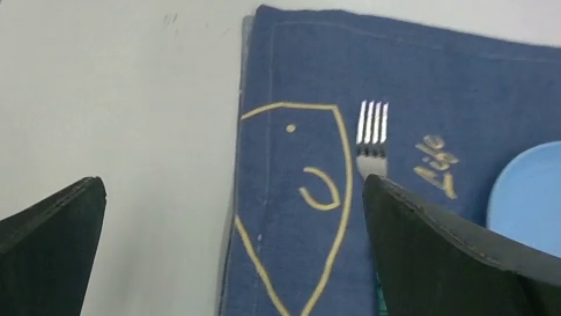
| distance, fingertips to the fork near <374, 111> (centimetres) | 27 |
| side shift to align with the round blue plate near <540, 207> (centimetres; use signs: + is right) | 24 |
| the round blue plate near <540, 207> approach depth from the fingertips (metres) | 0.10 |
